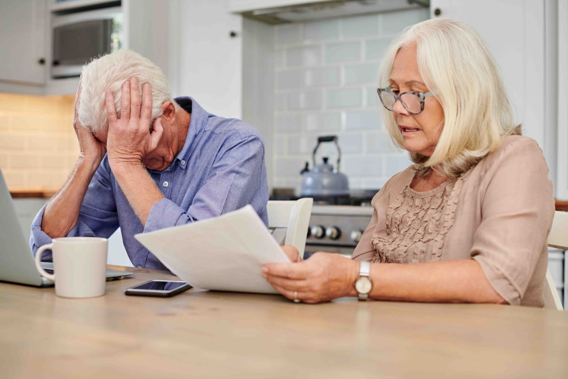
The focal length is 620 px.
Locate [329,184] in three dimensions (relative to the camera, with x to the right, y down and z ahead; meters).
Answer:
(0.23, -0.02, 3.11)

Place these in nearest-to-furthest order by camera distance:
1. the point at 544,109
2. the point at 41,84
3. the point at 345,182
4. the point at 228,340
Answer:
the point at 228,340, the point at 544,109, the point at 345,182, the point at 41,84

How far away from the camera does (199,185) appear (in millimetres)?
1712

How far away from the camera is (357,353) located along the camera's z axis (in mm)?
737

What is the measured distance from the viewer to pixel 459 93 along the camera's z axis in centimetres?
131

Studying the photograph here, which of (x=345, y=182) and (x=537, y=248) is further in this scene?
(x=345, y=182)

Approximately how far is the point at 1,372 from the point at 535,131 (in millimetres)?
2463

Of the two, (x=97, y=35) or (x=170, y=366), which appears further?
(x=97, y=35)

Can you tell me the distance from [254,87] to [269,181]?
556 millimetres

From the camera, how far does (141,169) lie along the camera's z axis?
160cm

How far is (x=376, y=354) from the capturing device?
73cm

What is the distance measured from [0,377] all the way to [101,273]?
0.42m

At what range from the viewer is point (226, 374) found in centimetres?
67

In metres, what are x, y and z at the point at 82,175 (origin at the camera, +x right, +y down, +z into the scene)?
(-0.56, -0.04, 1.73)

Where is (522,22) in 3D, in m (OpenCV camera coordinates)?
(1.04, -0.72, 2.70)

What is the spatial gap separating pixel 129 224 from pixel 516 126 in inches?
42.3

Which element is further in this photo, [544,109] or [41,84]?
[41,84]

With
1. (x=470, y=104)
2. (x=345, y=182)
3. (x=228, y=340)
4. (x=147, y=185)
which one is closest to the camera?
(x=228, y=340)

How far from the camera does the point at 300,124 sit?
3641 mm

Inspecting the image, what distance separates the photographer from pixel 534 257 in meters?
1.08

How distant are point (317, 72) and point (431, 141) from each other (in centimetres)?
228

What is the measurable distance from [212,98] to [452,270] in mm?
2550

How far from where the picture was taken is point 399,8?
328cm
